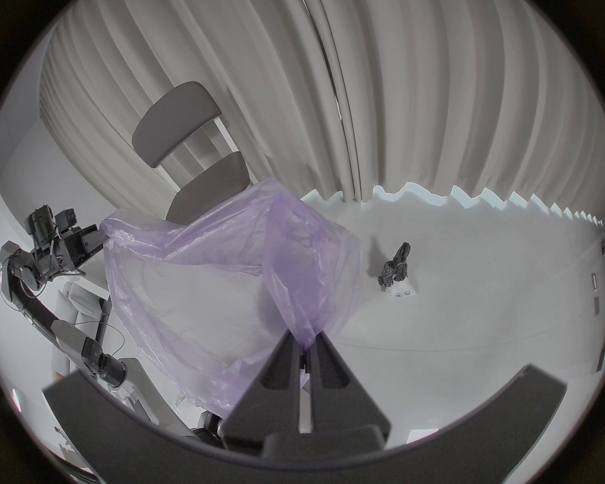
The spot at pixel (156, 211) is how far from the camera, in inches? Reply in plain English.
I'd estimate 56.2 inches.
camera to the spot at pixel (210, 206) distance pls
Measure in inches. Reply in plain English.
It's roughly 16.8 inches from the lens.
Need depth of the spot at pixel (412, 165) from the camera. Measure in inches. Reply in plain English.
24.7 inches or so.
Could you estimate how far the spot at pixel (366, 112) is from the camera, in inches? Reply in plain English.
I'd say 17.8 inches.
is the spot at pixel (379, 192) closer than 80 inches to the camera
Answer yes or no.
Yes.
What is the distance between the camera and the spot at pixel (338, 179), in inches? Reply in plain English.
The spot at pixel (338, 179) sits about 31.7 inches away.
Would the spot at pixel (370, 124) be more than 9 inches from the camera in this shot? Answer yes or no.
Yes.
